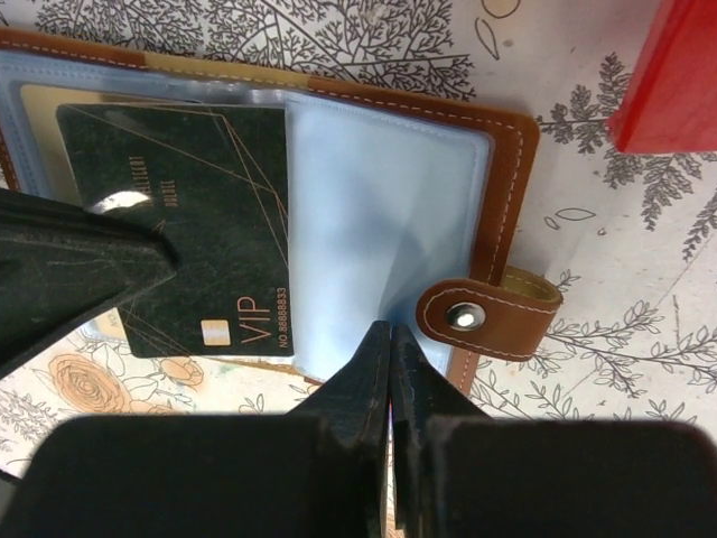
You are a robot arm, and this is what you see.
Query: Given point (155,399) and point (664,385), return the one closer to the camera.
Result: Point (664,385).
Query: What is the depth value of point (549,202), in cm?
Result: About 12.1 centimetres.
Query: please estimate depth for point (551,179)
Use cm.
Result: About 11.8 centimetres.
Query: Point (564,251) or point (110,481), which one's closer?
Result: Point (110,481).
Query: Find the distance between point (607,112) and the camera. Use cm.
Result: About 10.7 centimetres.
